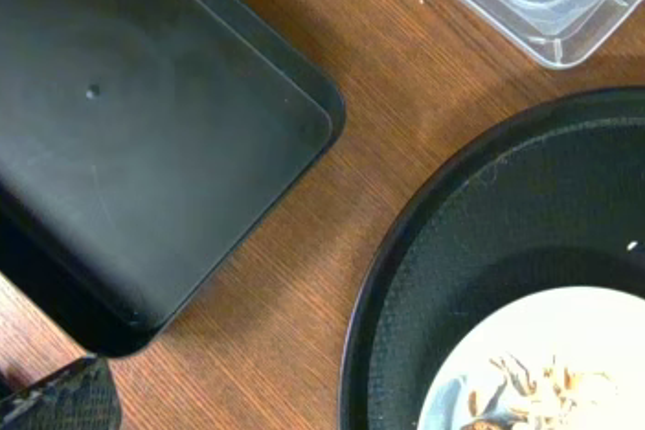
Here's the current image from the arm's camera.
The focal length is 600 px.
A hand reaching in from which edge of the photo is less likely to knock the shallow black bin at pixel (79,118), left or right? right
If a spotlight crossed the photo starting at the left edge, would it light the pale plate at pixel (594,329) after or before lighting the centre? after
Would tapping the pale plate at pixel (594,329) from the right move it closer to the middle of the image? yes
